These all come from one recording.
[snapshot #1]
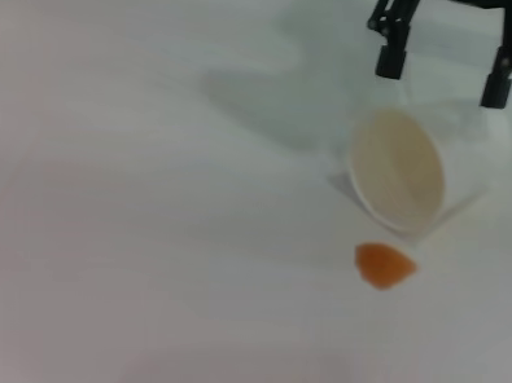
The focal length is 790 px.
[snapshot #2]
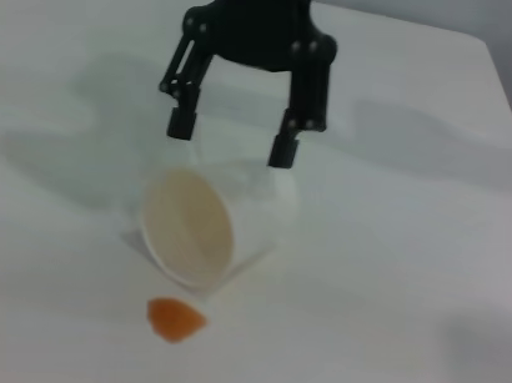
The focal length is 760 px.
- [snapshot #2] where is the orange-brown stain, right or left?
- Left
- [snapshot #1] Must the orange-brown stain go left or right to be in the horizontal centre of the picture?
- Left
